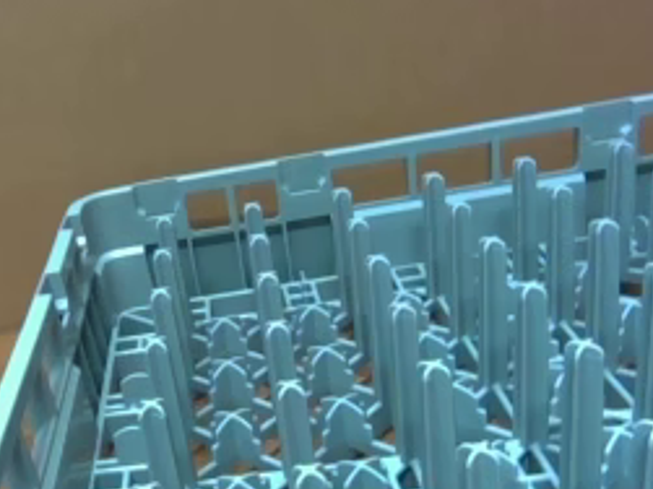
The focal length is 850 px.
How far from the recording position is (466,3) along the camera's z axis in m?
0.612

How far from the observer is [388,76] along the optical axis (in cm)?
61.5

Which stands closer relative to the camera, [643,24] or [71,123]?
[71,123]

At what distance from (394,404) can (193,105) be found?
270mm

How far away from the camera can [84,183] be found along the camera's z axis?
0.583 meters

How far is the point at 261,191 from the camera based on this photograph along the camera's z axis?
562 millimetres

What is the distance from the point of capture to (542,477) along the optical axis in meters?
0.374

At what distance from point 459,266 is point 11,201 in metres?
0.304

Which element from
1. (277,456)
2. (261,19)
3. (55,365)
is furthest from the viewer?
(261,19)

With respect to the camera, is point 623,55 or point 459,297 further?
point 623,55

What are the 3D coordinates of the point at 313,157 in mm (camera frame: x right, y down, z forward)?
(-11, -53, 540)

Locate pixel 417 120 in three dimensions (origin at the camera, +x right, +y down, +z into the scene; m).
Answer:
(0.059, -0.085, 0.631)

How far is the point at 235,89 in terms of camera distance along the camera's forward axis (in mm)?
589

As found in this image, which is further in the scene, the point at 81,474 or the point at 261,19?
the point at 261,19

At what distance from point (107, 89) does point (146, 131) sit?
3.9 cm

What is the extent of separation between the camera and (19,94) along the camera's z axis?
55.0cm

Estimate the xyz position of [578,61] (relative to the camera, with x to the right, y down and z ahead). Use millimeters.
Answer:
(168, -124, 647)

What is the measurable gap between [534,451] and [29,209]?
14.65 inches

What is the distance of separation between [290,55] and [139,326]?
0.213 meters

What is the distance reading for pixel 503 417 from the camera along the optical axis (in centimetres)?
43.1

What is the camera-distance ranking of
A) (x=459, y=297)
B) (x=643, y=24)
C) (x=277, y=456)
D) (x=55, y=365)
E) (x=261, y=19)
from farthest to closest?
(x=643, y=24), (x=261, y=19), (x=459, y=297), (x=277, y=456), (x=55, y=365)

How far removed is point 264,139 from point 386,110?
8.7cm

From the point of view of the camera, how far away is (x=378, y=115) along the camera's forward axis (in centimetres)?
62.2
